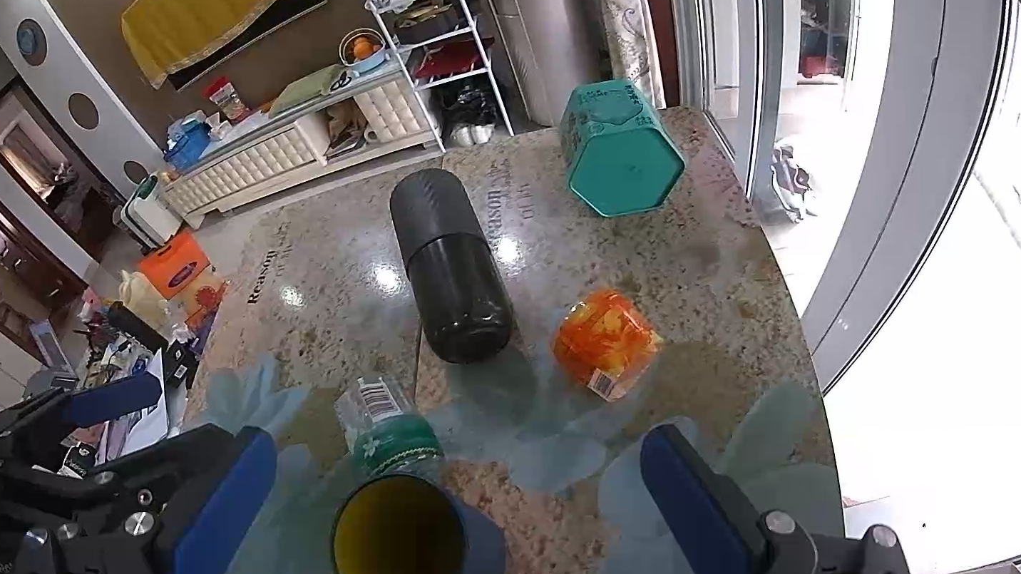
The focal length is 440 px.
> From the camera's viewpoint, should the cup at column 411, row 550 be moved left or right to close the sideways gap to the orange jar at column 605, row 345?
right
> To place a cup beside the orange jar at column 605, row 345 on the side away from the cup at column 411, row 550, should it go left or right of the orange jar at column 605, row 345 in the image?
right
